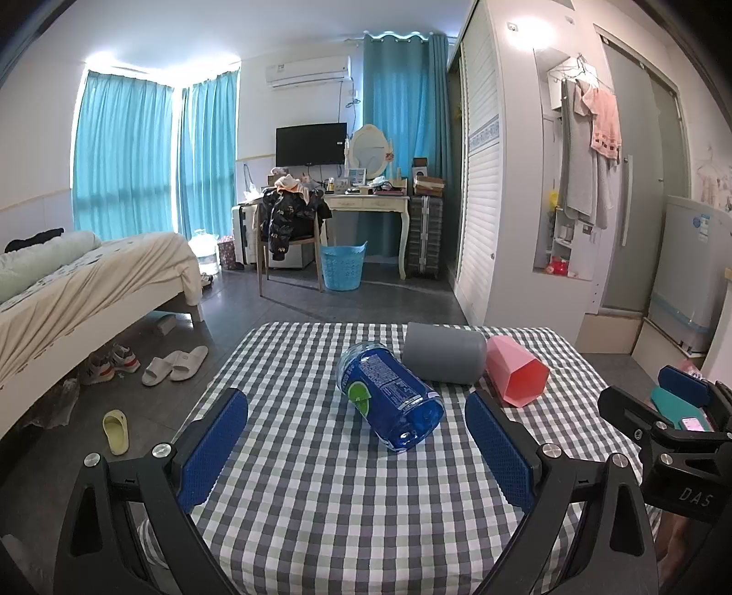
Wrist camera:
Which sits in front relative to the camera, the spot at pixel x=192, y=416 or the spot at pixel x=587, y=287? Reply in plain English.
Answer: Of the spot at pixel x=192, y=416 and the spot at pixel x=587, y=287, the lower depth value goes to the spot at pixel x=192, y=416.
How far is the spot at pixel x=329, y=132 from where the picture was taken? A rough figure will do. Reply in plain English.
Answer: The distance between the lens and the spot at pixel x=329, y=132 is 228 centimeters.
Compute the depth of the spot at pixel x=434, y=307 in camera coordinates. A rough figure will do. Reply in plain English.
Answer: The z-distance from the camera to the spot at pixel x=434, y=307 is 185 centimeters.
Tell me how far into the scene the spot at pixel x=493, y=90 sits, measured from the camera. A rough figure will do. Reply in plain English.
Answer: The distance from the camera to the spot at pixel x=493, y=90 comes out to 92 centimeters.
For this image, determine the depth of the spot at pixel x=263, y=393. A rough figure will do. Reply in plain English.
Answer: The depth of the spot at pixel x=263, y=393 is 32 centimeters.
